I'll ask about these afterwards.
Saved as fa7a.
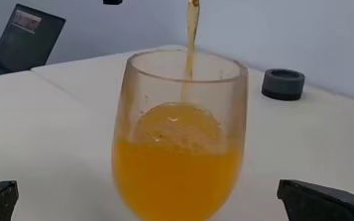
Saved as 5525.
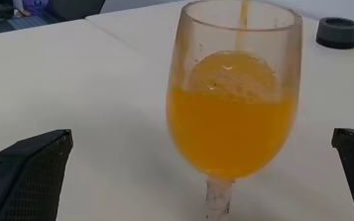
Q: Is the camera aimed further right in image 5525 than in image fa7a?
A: no
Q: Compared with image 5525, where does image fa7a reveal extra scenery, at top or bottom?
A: top
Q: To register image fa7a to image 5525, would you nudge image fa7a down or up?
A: up
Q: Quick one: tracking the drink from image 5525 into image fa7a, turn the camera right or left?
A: left
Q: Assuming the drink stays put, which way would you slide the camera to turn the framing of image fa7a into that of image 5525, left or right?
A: left
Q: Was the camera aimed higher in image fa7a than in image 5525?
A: yes
